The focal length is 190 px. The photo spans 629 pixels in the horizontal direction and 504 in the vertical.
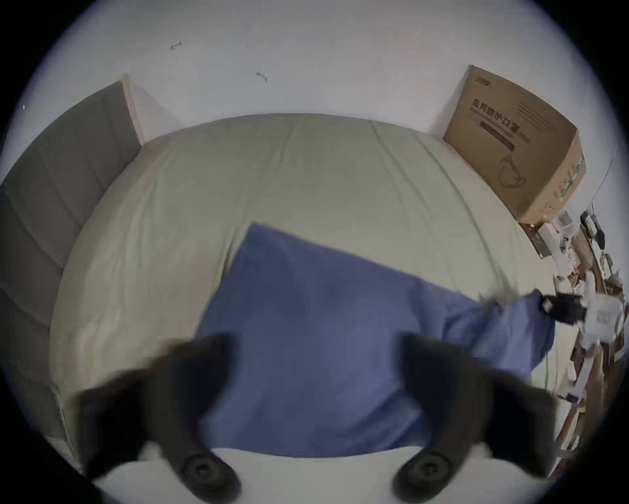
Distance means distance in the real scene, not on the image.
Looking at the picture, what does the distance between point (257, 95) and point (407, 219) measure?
0.705 meters

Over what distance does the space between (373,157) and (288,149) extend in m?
0.219

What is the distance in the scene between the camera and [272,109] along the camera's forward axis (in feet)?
1.933

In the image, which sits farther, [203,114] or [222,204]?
[203,114]

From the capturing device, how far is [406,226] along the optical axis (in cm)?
29.7

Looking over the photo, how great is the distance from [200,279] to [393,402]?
0.276 meters

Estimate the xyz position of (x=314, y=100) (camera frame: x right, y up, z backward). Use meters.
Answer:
(-0.003, 0.607, -0.581)

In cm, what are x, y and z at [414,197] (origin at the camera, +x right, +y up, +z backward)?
(21.2, 11.9, -35.0)

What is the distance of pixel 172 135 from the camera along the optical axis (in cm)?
51.1

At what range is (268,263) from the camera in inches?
9.10

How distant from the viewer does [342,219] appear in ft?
0.952

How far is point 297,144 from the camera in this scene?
42.9 centimetres

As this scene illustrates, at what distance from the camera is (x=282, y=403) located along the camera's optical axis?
14.7cm

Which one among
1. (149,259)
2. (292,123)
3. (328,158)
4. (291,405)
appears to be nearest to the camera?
(291,405)

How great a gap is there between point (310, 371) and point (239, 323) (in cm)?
9.2

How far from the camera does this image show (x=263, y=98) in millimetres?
542

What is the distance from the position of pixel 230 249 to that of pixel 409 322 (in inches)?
9.99

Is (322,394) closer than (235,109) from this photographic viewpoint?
Yes

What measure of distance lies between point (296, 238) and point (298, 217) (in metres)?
0.044

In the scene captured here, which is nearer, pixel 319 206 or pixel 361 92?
pixel 319 206

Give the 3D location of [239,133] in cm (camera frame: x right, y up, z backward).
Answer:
(-23.1, 36.5, -46.5)

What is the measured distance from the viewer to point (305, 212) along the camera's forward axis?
29.2cm

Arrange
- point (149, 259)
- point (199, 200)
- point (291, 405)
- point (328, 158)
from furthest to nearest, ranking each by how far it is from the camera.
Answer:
point (328, 158) > point (199, 200) > point (149, 259) > point (291, 405)
